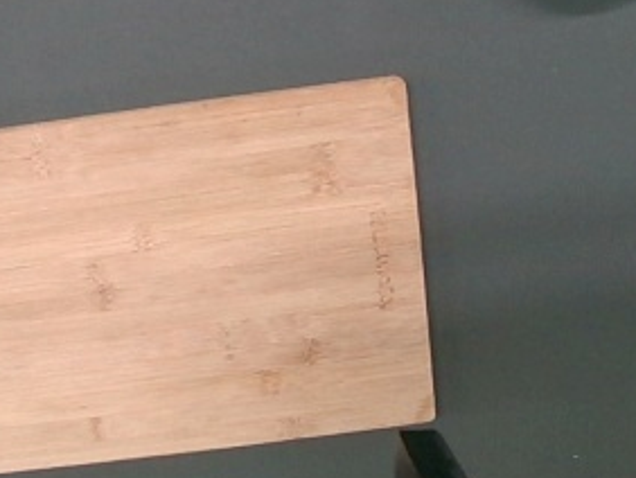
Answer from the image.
viewer distance to the cutting board at (172, 276) (cm): 57.8
straight-line distance the point at (377, 16) to the cutting board at (172, 276) (cm): 21.5
the point at (551, 409) distance to camera (cm): 64.8
the point at (377, 16) depth estimate (cm): 55.8
estimated depth of the point at (104, 280) (cm): 57.4
Euclidean distance the point at (449, 80) to the point at (156, 271) (cm): 22.9
the point at (246, 343) camera depth (cm): 59.7
